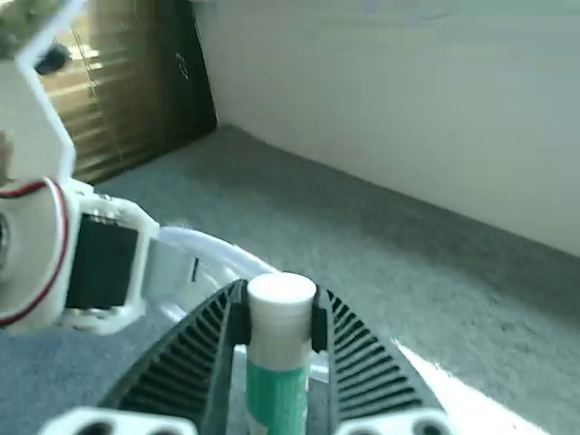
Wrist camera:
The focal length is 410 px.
From the camera's viewpoint, is the glue stick located at column 276, row 367 closer in than the spot at pixel column 101, row 236? True or false?
True.

Which is further off, the spot at pixel column 431, row 317 or the spot at pixel column 523, row 236? Tell me briefly.
Looks like the spot at pixel column 523, row 236.

i need the depth for the spot at pixel column 404, row 367
(in centimeters) Tell me briefly.
The depth is 9.0 cm.

Say how far the glue stick located at column 276, row 367 is from the spot at pixel column 393, row 287. (in centimeters) Tell me briefly.
Approximately 33.3 cm.

Of the spot at pixel column 393, row 287 and the spot at pixel column 347, row 68, which is a longer way from the camera? Tell me briefly.
My answer is the spot at pixel column 347, row 68.

